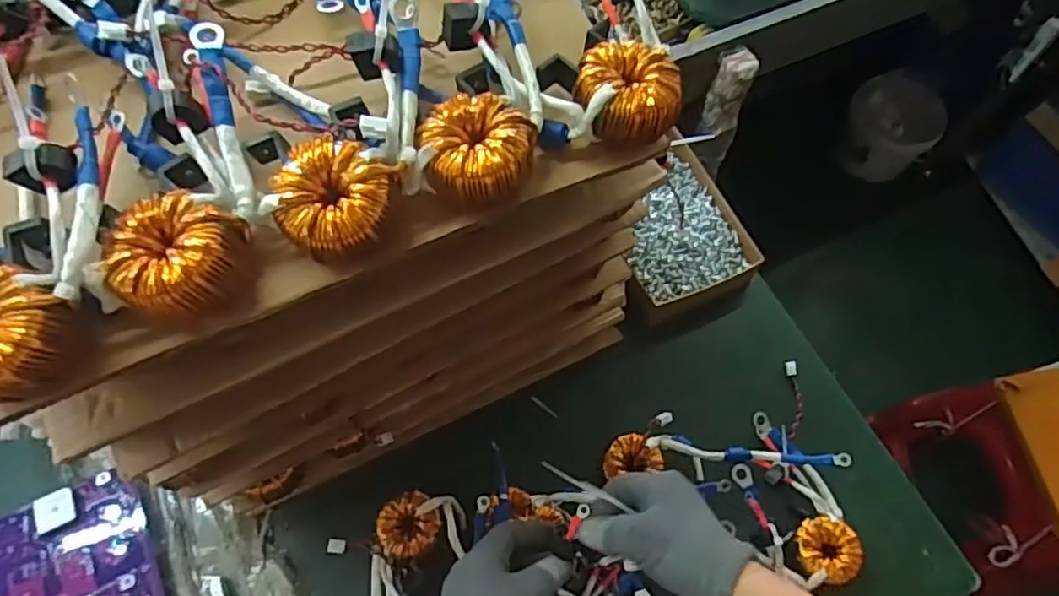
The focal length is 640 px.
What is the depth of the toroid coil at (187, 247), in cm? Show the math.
Opposite edges: (102, 254), (254, 254)
Actual span ~ 7.4 cm
Apparent span = 254 - 102 = 152 px
Distance = focal length * actual span / apparent span = 640 * 7.4 / 152 = 31.2 cm
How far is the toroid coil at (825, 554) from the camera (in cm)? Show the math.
Opposite edges: (796, 553), (865, 553)
Actual span ~ 6.3 cm
Apparent span = 865 - 796 = 69 px
Distance = focal length * actual span / apparent span = 640 * 6.3 / 69 = 58.4 cm
